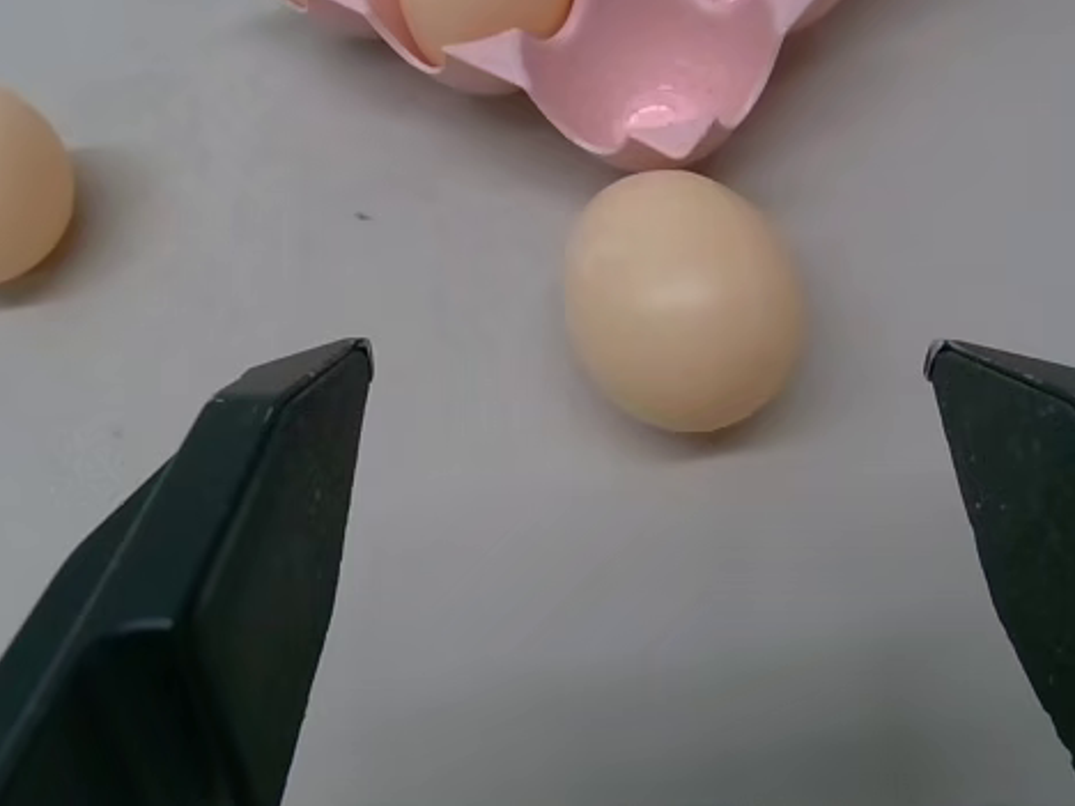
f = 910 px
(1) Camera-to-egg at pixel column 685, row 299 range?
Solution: 13.6 cm
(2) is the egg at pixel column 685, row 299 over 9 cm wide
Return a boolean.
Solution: False
